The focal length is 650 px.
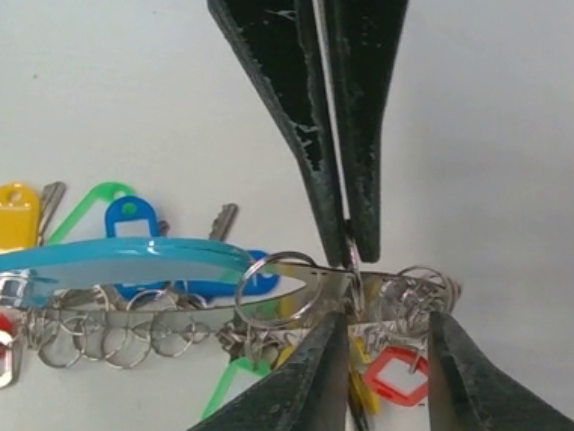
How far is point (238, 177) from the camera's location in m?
0.335

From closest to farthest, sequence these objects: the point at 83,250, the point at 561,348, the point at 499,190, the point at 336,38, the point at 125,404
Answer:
the point at 336,38
the point at 83,250
the point at 125,404
the point at 561,348
the point at 499,190

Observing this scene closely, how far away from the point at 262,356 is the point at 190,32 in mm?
182

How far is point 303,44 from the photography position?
123 millimetres

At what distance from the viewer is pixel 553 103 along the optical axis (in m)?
0.388

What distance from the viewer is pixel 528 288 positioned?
0.332m

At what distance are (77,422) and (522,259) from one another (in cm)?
23.0

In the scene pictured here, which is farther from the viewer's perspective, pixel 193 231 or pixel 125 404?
pixel 193 231

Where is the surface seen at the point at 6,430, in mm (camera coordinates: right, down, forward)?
(-110, 86, 274)

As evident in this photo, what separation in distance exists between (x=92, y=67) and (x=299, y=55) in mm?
249

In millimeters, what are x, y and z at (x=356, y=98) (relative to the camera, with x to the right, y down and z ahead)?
(14, -23, 130)

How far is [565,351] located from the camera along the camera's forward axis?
31.9cm

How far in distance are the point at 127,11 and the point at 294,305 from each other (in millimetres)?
248

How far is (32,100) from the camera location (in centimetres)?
33.7

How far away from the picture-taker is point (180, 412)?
28.5 centimetres

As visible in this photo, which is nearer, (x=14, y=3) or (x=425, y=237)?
(x=425, y=237)

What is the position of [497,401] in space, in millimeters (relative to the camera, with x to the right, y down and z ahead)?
(30, 27, 88)

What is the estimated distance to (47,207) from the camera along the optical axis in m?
0.315

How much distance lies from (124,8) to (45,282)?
231 mm

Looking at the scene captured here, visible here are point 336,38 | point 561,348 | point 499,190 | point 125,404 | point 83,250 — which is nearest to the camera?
point 336,38

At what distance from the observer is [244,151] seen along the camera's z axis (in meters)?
0.342

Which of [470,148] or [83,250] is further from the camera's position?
[470,148]

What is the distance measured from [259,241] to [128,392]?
90 millimetres
